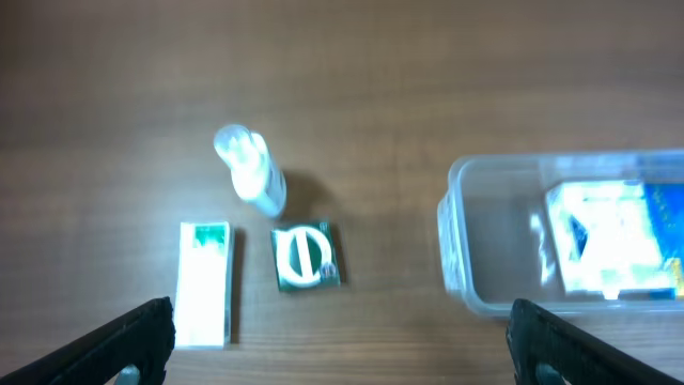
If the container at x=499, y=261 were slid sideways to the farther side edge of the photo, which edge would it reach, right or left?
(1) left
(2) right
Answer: 1
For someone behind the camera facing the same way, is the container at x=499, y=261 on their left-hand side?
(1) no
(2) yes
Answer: 1
